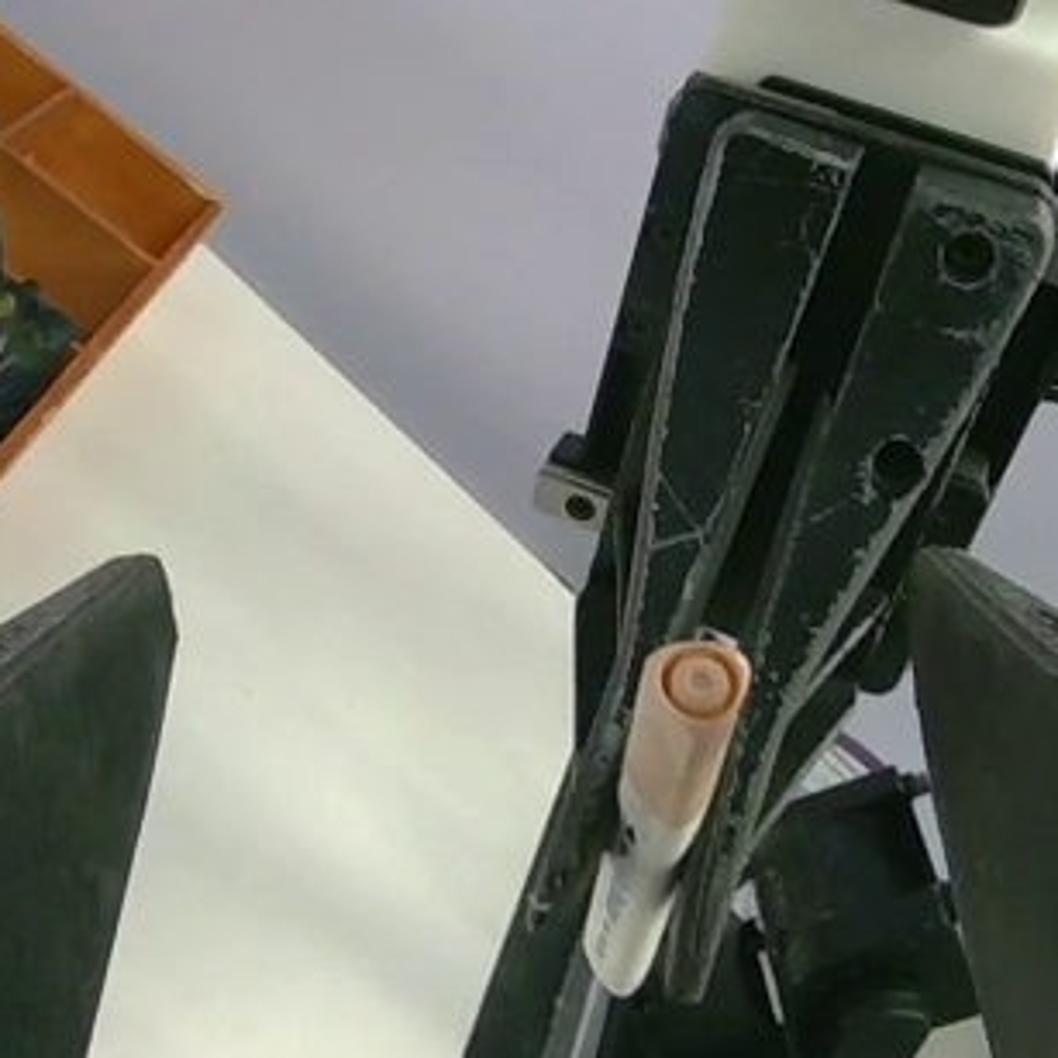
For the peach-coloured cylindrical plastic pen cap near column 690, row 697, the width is 12 mm.
